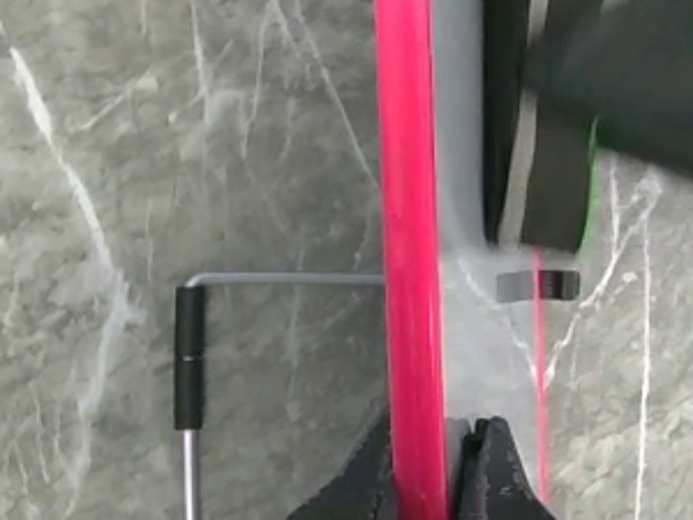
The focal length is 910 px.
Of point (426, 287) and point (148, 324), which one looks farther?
point (148, 324)

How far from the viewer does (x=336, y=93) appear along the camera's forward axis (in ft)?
1.25

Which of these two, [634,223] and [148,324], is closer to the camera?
[148,324]

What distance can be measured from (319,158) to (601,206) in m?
0.14

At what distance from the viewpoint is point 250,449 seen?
14.06 inches

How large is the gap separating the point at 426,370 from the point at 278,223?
0.27 metres

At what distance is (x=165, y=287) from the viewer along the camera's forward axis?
0.35m

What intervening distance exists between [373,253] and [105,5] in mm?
136

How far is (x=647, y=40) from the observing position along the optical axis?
0.512 ft

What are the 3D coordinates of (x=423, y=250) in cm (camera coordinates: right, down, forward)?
(0.9, -0.1, 9.9)

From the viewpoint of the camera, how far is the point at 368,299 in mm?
381

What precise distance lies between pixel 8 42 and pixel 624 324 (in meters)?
0.29

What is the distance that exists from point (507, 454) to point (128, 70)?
0.27 meters

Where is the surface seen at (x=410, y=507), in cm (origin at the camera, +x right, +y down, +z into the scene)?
(0.7, 2.7, 9.8)

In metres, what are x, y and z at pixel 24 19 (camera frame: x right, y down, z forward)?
(-0.109, -0.082, 0.338)

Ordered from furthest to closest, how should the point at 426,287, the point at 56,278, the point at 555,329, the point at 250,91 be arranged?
the point at 555,329 > the point at 250,91 > the point at 56,278 > the point at 426,287

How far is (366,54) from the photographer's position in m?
0.39

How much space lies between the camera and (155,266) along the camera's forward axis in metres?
0.35

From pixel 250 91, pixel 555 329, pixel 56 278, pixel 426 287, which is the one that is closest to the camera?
pixel 426 287

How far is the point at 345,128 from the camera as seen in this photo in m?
0.38

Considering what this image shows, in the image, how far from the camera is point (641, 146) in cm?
17.4
